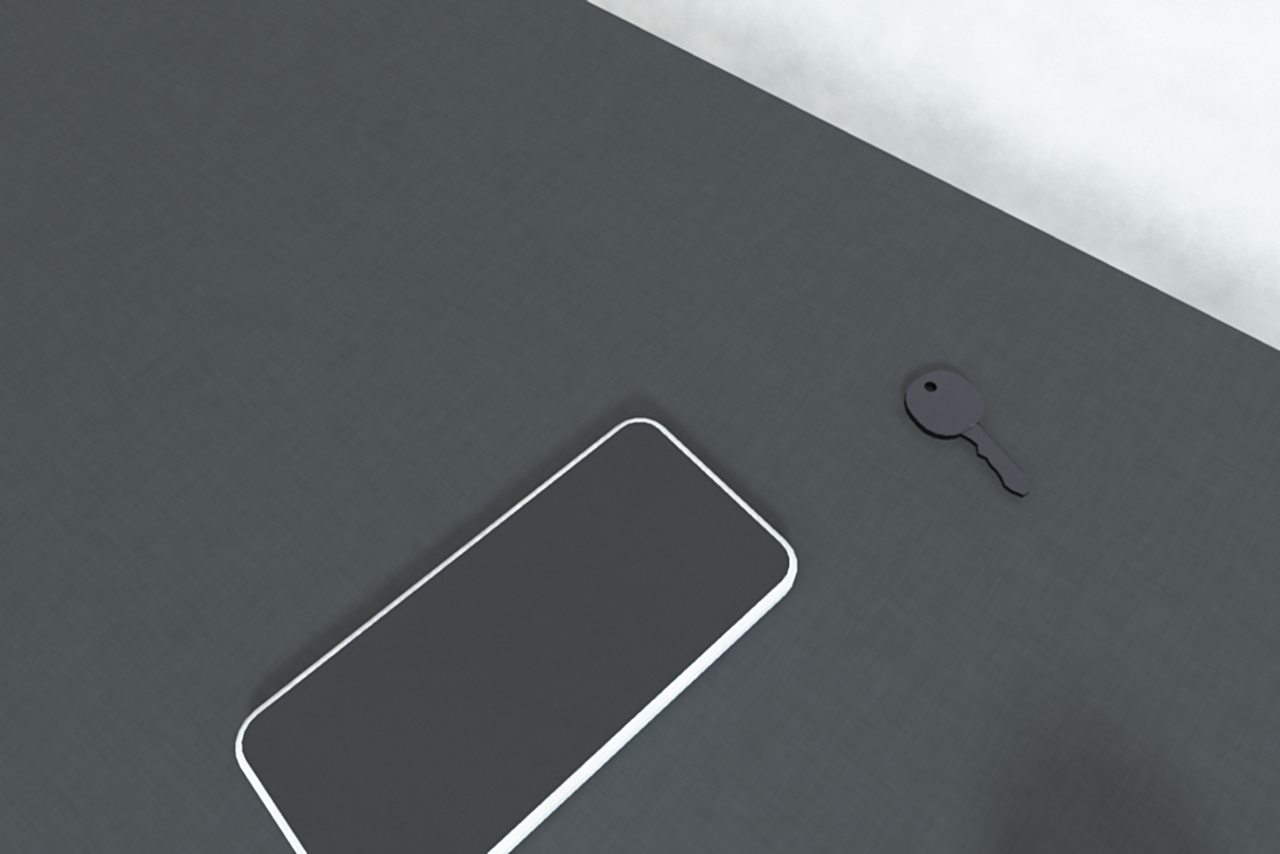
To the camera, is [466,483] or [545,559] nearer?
[545,559]

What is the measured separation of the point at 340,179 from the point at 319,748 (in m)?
0.212

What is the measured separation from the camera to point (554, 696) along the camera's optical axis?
247 mm

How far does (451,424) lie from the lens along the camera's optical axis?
299 mm

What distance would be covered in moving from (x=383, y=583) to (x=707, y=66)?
0.243 meters

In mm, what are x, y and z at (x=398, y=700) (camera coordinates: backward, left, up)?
(-247, 64, -72)

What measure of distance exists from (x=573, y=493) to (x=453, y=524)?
0.038 metres

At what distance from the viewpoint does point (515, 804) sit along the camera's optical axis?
0.233 m

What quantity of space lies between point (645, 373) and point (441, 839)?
15.0 centimetres

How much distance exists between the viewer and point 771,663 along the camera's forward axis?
0.845 feet

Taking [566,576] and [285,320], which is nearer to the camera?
[566,576]

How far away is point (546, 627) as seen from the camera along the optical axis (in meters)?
0.256

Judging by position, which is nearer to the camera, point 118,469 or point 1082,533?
point 1082,533

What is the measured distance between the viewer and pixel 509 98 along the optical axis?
37.5 centimetres

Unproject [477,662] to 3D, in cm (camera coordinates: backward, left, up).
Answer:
(-25.2, 4.4, -6.3)

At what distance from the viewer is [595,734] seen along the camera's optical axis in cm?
24.1

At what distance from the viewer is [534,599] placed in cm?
26.0
